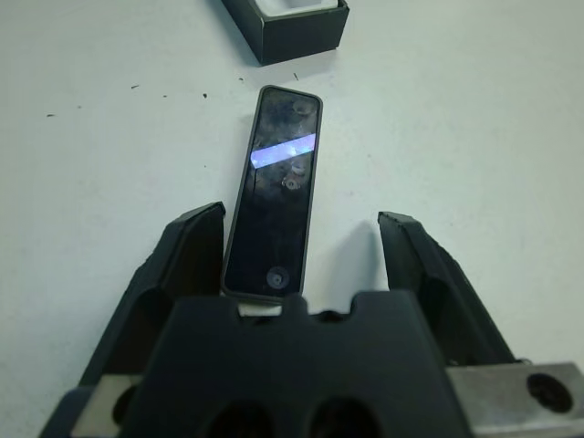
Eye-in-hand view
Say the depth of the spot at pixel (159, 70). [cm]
16.0 cm.
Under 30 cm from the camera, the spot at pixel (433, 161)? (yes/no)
Yes.
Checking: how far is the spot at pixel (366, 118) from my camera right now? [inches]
6.7 in.
